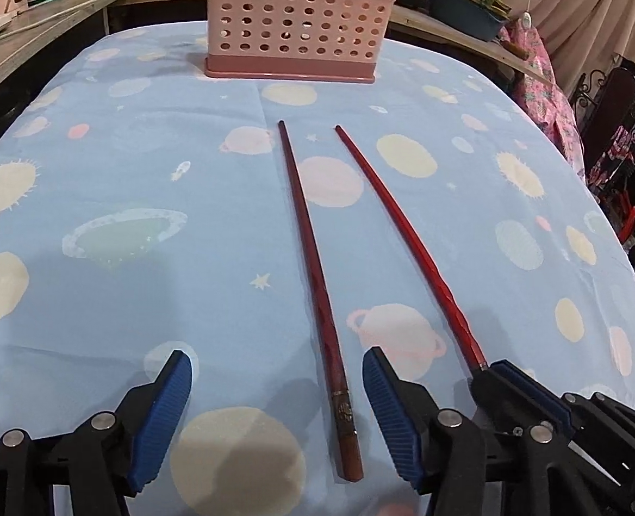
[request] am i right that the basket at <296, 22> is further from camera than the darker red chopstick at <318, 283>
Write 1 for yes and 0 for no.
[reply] 1
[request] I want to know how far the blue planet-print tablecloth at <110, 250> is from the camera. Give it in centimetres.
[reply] 15.5 cm
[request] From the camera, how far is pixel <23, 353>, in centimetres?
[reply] 11.0 cm
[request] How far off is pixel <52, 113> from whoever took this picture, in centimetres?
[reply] 21.9 cm
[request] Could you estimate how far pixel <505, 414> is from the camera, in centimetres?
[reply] 12.3 cm
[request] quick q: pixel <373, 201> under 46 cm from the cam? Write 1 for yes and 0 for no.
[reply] 1
